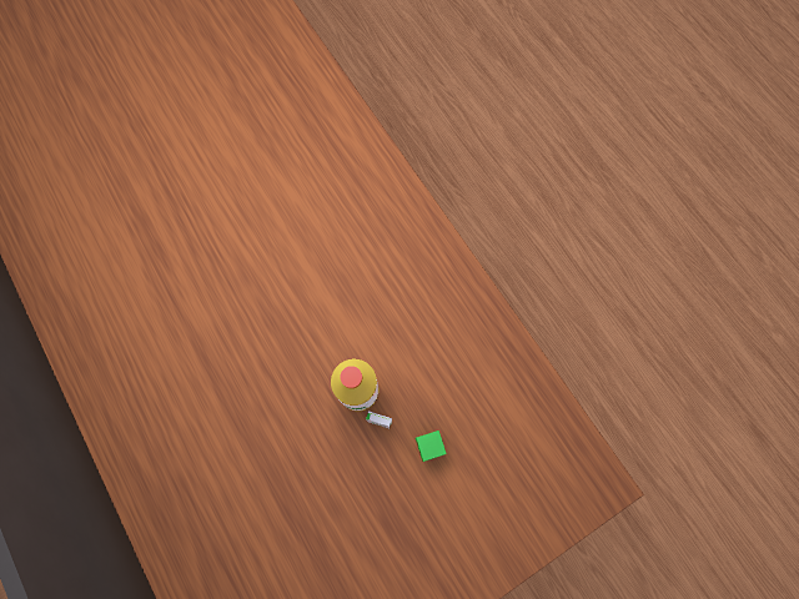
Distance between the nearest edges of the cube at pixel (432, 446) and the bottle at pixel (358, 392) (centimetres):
9
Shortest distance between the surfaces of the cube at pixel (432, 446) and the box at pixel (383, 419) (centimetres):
4
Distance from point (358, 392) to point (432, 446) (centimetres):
16
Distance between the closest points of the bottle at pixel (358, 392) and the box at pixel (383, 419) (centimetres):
1
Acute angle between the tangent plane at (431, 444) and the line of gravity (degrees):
90
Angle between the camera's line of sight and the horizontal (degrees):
74
